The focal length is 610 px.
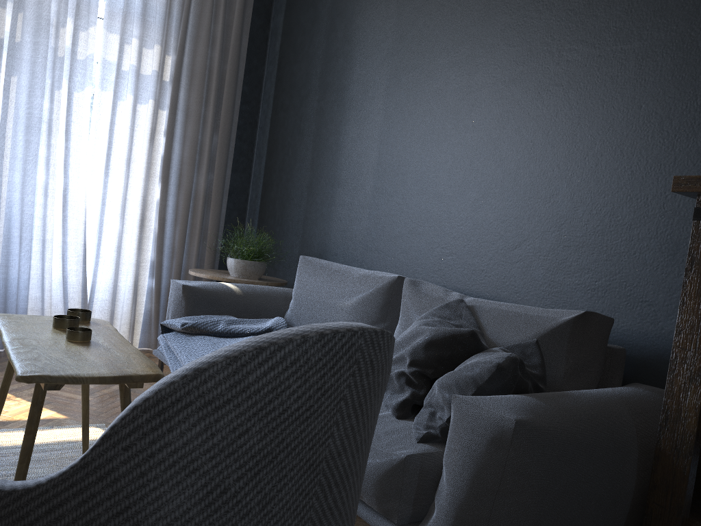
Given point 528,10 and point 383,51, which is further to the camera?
point 383,51

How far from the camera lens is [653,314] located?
1.95 meters

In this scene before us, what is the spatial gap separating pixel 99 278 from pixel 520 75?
2.78 metres

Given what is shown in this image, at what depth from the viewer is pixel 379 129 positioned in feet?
10.7

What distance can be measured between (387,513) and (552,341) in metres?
0.74

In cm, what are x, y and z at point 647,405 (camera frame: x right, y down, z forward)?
(81, 36, 165)

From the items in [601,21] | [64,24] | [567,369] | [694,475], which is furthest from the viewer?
[64,24]

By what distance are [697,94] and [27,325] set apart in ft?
6.99

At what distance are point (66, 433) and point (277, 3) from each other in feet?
11.0

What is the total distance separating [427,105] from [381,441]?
185cm

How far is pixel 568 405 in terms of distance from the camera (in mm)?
1469

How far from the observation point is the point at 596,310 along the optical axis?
83.2 inches

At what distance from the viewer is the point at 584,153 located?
86.8 inches

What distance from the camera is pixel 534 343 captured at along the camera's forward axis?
6.06 ft

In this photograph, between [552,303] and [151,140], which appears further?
[151,140]

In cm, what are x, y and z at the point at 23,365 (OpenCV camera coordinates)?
(-72, 20, 133)

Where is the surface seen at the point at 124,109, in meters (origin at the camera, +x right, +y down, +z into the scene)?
(-1.41, -1.02, 3.80)

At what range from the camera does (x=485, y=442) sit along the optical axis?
132cm

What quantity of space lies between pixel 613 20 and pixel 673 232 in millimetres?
806

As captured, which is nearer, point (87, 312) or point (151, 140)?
point (87, 312)

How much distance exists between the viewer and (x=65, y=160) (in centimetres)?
362

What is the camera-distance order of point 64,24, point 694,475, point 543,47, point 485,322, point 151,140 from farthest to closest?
1. point 151,140
2. point 64,24
3. point 543,47
4. point 485,322
5. point 694,475

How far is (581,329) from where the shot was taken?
1.85 metres
